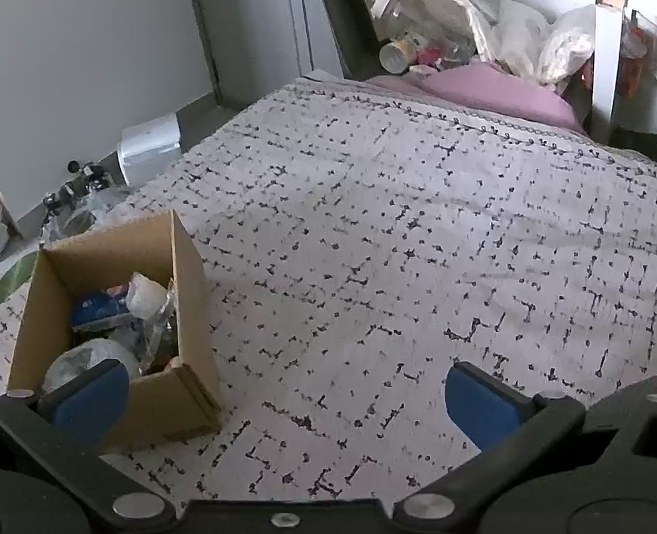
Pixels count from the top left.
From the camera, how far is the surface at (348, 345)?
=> 41.5 cm
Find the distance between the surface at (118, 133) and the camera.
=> 151.8 cm
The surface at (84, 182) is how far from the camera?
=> 134.8 cm
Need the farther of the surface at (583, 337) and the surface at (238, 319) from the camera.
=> The surface at (238, 319)
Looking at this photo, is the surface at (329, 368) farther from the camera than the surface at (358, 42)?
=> No
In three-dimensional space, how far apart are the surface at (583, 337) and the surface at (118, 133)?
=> 154.8 cm
